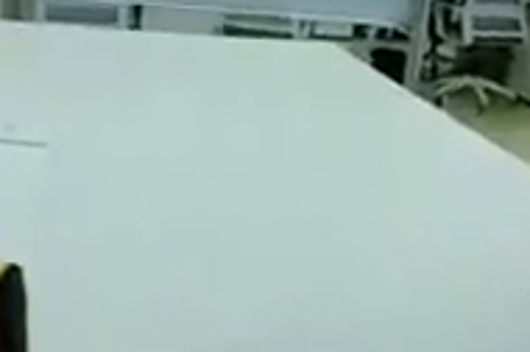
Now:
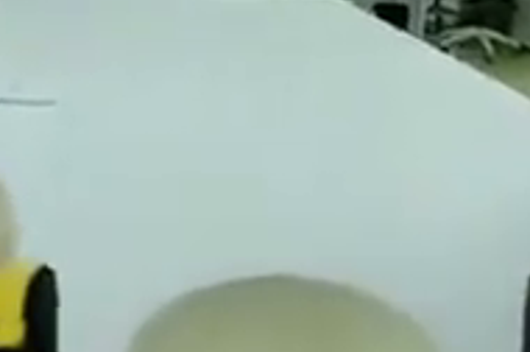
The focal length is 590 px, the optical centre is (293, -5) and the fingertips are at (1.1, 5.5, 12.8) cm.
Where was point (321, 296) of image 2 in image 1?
out of view
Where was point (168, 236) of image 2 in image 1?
[153, 294]
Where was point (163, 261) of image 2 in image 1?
[146, 321]
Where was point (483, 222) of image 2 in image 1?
[472, 293]
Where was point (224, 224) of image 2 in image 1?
[209, 286]
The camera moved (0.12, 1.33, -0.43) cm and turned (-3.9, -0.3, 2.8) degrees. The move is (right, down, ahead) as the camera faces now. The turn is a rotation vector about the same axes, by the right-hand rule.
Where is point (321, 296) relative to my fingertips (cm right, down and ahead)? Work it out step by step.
In image 1: out of view, so can't triangulate
Depth ~ 12.9 cm
Right of the camera ~ 0.7 cm
Down from the camera ~ 7.2 cm
Offset = (right, down, depth) - fingertips = (0.7, 7.2, 12.9) - (1.1, 5.5, 12.8) = (-0.4, 1.7, 0.1) cm
Is that point where the fingertips would close? maybe
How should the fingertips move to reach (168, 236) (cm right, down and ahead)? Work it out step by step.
In image 1: (153, 294)
Lens distortion: too large to triangulate
Depth ~ 29.4 cm
Right of the camera ~ -6.7 cm
Down from the camera ~ 13.0 cm
Offset = (right, down, depth) - fingertips = (-6.7, 13.0, 29.4) - (1.1, 5.5, 12.8) = (-7.8, 7.5, 16.6) cm
Is that point where the fingertips would close? no
